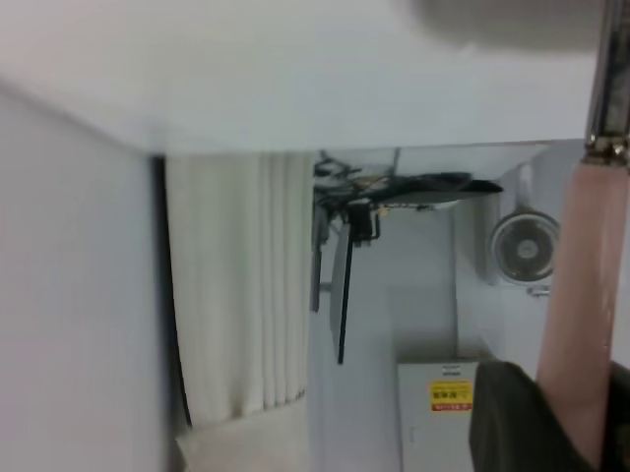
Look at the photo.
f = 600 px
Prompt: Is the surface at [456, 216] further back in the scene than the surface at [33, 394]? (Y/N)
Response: Y

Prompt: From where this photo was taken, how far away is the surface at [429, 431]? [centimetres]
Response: 240.5 cm

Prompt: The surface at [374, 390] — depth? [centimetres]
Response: 245.5 cm

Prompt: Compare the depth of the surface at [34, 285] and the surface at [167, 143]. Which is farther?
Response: the surface at [167, 143]

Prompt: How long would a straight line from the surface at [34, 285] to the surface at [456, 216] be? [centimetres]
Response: 214.5 cm

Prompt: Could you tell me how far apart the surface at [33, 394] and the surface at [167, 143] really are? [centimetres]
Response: 28.7 cm

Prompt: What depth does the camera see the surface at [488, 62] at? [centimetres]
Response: 37.6 cm

